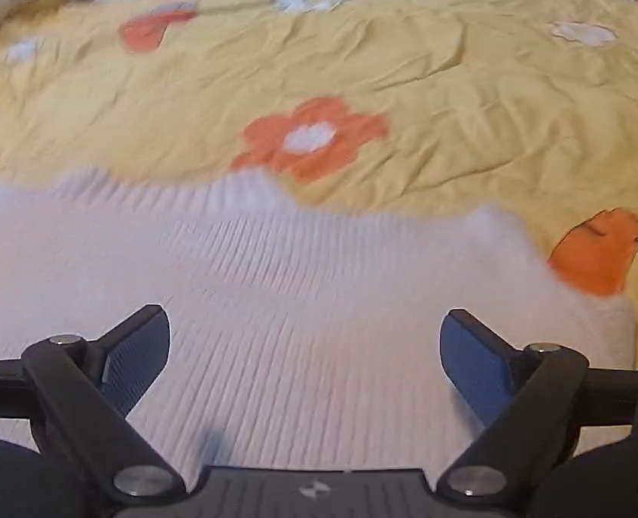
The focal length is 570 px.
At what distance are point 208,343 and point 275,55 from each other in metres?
0.325

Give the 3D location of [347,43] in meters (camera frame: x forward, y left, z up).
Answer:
(0.464, -0.025, 0.184)

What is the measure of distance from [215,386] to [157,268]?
77 millimetres

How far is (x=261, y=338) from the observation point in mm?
220

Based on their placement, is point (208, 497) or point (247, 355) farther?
point (247, 355)

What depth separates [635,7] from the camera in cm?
47.5

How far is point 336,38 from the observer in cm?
47.3

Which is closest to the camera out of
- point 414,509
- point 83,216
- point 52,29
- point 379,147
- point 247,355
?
point 414,509

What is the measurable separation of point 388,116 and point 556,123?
0.365 feet

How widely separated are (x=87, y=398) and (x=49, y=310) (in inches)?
7.41

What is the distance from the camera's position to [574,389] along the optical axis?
8.2 cm

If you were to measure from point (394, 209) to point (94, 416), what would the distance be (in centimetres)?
24.0

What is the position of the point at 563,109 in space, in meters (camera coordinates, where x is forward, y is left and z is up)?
(0.341, -0.162, 0.095)

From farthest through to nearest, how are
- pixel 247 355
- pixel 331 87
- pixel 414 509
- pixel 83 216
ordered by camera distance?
pixel 331 87
pixel 83 216
pixel 247 355
pixel 414 509

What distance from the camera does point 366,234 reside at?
25.9 cm

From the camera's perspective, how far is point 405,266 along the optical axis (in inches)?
9.41

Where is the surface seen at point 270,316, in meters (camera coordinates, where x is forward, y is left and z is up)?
(0.228, 0.020, -0.023)

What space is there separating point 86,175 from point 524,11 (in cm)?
41.9

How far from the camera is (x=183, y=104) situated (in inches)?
16.81

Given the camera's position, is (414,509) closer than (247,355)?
Yes

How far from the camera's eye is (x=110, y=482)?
59 mm

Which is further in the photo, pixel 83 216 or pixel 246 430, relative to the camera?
pixel 83 216

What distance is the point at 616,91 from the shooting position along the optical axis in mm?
347
